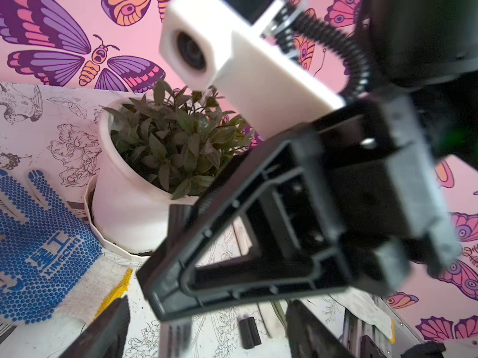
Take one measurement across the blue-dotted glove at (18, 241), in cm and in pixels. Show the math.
Actual span ≈ 15.5 cm
Opposite edges: (18, 181), (18, 323)
Span in the image = 323 - 181 = 142 px
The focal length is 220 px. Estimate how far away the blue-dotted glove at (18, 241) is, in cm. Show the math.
Distance = focal length · actual span / span in the image = 220 · 15.5 / 142 = 24.0 cm
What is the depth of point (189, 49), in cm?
10.4
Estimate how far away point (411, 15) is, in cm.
10.2
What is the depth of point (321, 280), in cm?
9.0
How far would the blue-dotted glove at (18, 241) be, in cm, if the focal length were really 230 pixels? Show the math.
Distance = focal length · actual span / span in the image = 230 · 15.5 / 142 = 25.1 cm
